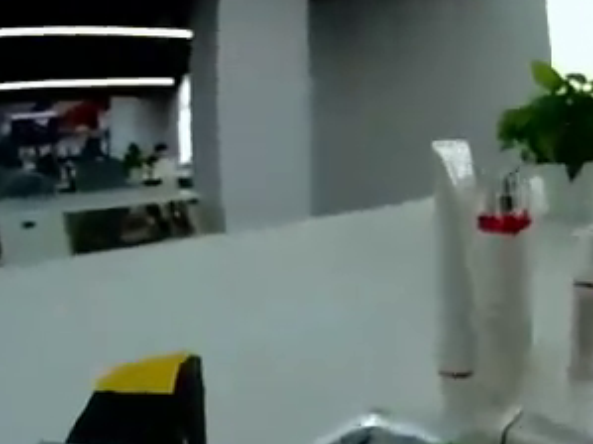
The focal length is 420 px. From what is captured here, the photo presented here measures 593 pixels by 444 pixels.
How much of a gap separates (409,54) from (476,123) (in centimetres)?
85.2

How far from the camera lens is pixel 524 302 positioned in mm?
287

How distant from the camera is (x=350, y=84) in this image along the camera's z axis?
3.671 metres

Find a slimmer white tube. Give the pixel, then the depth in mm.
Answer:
(590,304), 239 mm

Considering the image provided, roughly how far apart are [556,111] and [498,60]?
1.937 meters

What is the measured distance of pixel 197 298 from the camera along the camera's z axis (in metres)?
0.571

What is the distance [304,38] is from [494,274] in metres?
3.108

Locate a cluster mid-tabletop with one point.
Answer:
(16, 341)

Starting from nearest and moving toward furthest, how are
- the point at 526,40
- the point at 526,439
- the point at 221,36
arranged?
the point at 526,439
the point at 526,40
the point at 221,36

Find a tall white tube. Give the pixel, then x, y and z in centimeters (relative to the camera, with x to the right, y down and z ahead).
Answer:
(455,260), at (9.4, 2.5, 24.1)

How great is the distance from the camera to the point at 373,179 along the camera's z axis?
140.49 inches

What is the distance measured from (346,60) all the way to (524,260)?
3.720 metres

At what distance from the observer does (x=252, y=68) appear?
2.861m

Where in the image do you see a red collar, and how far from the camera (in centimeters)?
(504, 224), 28.2 centimeters

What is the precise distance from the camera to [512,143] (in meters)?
0.938

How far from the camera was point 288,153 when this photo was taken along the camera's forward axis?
121.21 inches

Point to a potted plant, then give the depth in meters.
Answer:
(572,133), 0.765 meters

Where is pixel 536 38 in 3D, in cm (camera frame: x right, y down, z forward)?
(145.2, -113.8, 212.8)

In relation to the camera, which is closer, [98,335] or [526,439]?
[526,439]

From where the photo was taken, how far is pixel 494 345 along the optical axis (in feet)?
0.984

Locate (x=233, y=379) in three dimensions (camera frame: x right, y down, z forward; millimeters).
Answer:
(-61, 136, 350)

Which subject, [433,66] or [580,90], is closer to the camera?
[580,90]
